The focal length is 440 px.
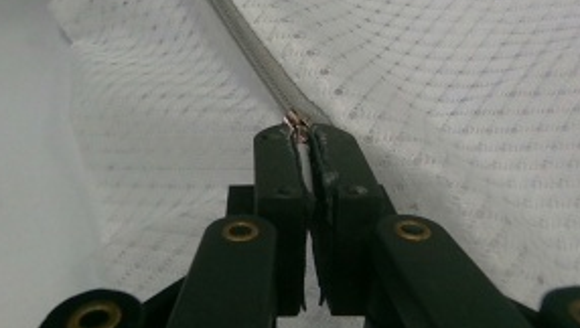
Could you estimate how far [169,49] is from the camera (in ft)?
0.547

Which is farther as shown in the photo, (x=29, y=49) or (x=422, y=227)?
(x=29, y=49)

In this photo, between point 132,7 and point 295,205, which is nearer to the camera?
point 295,205

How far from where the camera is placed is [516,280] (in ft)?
0.357

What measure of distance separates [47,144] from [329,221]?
13.9 cm

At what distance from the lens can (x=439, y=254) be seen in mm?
68

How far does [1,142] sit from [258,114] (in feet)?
0.387

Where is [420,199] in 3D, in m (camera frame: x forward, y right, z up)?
(0.117, 0.034, -0.009)

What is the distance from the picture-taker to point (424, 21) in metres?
0.165

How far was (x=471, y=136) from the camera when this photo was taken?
140 mm

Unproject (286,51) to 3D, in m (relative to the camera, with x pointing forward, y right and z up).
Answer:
(0.133, -0.001, 0.034)

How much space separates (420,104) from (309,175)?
0.225 feet

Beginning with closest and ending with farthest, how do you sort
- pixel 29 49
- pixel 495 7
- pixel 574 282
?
pixel 574 282
pixel 495 7
pixel 29 49

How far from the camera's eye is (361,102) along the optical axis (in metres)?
0.136

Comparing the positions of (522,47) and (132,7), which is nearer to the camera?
(522,47)

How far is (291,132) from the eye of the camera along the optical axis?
10.2cm

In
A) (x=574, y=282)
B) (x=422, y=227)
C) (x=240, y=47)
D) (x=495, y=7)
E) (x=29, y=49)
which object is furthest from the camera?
(x=29, y=49)

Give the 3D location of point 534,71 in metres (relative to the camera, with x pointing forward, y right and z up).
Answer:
(0.147, 0.081, 0.031)

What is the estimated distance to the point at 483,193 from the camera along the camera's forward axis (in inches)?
5.12

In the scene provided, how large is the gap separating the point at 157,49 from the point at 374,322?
5.30 inches

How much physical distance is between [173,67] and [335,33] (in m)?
0.062

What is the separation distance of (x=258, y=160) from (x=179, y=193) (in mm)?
56

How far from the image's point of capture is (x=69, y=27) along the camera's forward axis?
0.198 meters
